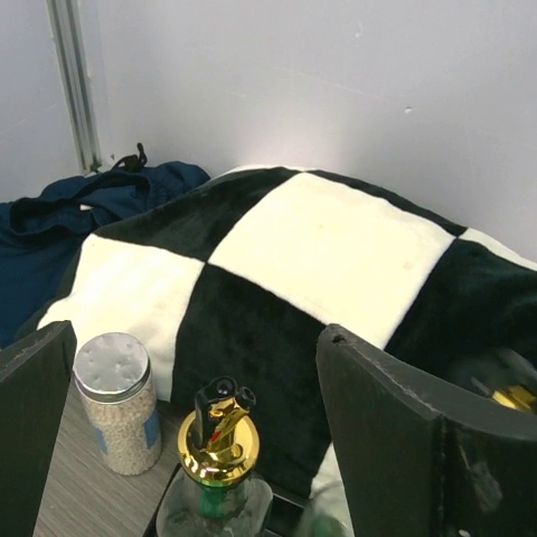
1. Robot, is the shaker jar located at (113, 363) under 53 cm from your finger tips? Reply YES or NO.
YES.
